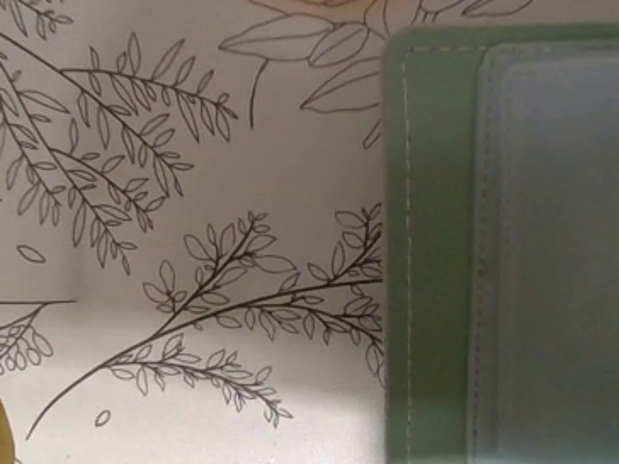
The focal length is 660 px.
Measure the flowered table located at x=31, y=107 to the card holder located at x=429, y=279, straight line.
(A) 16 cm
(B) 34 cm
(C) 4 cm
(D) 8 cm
D

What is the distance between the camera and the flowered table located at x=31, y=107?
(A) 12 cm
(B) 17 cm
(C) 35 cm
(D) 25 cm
A

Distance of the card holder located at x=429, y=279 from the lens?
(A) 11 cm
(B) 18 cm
A

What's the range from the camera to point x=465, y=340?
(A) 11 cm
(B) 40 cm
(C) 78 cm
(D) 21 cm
A

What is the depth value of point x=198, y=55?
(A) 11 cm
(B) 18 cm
A

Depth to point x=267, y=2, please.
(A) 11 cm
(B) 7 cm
A

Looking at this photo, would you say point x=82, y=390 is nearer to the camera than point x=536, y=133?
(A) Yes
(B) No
B

